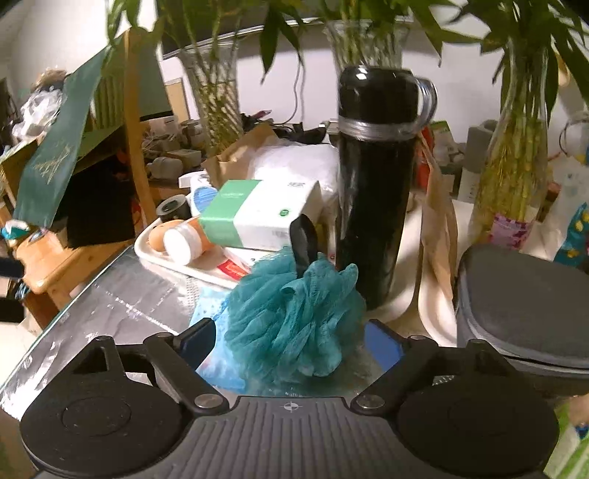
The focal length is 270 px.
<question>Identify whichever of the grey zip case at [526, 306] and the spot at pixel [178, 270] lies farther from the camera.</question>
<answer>The spot at pixel [178, 270].</answer>
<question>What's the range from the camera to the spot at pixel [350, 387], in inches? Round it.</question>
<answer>~9in.</answer>
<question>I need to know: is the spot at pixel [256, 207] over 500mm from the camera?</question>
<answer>Nope.</answer>
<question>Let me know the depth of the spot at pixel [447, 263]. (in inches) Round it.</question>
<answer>~10in.</answer>
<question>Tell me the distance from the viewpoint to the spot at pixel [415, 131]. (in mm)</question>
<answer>~165mm.</answer>
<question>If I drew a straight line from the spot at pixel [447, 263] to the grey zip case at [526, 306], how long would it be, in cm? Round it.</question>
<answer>~9cm.</answer>
